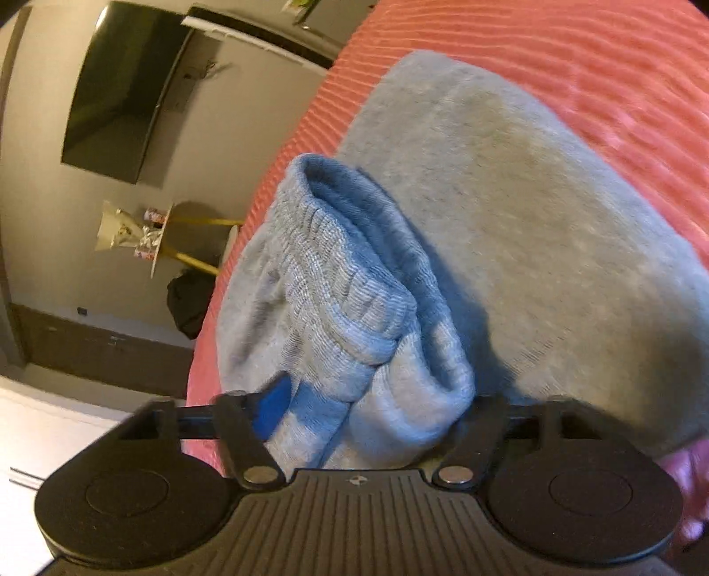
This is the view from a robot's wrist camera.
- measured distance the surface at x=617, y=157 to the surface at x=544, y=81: 6.7 cm
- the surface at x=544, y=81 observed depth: 13.3 cm
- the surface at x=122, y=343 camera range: 230.0 cm
